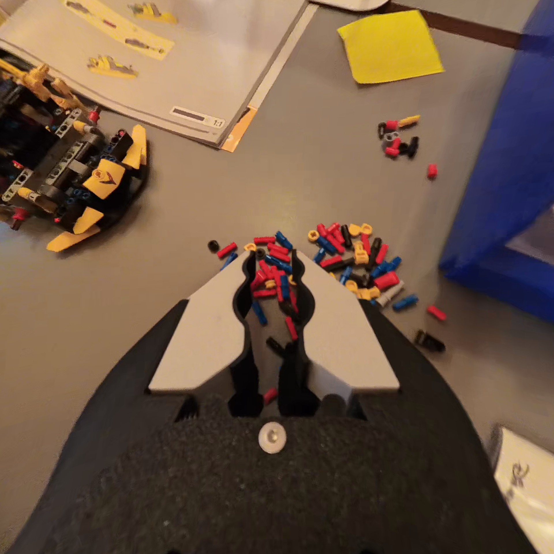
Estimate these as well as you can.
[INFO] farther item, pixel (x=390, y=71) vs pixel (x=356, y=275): Pixel (x=390, y=71)
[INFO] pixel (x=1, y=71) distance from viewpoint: 20.8 centimetres
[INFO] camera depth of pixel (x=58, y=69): 20.9 centimetres
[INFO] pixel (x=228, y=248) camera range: 16.9 centimetres
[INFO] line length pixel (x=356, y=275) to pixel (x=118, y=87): 27.4 centimetres
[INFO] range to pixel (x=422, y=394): 6.1 centimetres
